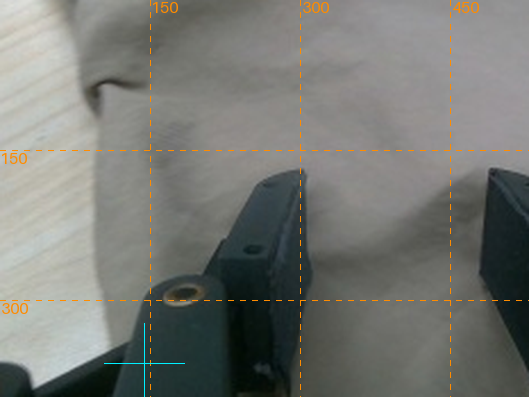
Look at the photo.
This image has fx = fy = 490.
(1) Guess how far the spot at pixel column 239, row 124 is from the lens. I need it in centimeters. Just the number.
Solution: 11.2
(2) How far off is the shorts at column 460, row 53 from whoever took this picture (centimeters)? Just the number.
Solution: 12.1
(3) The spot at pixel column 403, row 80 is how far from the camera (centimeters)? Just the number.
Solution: 11.5
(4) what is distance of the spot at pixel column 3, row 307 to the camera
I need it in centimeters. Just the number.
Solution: 11.7
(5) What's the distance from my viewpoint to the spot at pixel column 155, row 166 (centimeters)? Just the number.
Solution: 10.4
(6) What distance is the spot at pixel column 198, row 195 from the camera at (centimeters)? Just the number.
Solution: 10.2
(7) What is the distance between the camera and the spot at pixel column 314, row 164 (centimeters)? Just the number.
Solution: 10.5
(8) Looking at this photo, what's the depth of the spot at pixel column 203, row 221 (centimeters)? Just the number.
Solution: 10.0
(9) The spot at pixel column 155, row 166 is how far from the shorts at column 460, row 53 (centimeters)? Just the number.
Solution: 8.0
